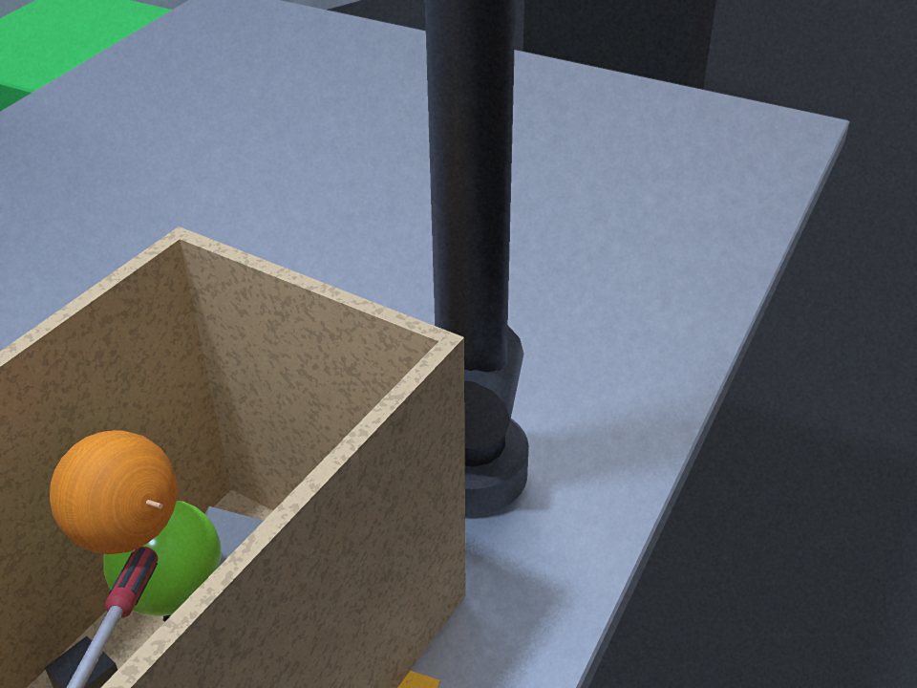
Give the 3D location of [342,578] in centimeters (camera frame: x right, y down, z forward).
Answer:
(-5.8, 11.7, 54.8)

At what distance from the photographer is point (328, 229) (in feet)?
3.431

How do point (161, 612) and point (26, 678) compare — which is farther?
point (26, 678)

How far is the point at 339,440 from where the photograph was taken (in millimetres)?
677

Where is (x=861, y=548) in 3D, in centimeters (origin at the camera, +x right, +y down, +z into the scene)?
(66.3, 33.7, 181.2)

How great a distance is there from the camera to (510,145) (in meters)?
0.616

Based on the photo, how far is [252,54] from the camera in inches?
52.50

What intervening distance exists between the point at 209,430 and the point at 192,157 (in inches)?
19.49

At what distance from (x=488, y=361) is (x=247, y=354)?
0.495 ft

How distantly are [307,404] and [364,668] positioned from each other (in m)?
0.161

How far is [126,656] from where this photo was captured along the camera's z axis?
682 mm

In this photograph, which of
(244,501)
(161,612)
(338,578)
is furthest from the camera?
(244,501)

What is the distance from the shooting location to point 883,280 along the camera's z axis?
237.1 cm

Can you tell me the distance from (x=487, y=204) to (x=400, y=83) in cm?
69.1

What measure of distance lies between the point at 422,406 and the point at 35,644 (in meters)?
0.295

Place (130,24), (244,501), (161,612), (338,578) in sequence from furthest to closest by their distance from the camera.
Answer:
(130,24), (244,501), (161,612), (338,578)

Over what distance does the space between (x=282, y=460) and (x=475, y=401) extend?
13.5cm

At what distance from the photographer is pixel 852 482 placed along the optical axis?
6.316 feet

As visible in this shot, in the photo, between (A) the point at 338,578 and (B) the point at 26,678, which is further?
(B) the point at 26,678

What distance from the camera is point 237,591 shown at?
46.4 cm

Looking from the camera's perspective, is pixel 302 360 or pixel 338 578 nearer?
pixel 338 578

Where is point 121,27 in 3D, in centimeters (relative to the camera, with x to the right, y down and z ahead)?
(-66.7, -62.8, 218.1)

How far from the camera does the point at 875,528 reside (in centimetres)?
184.4
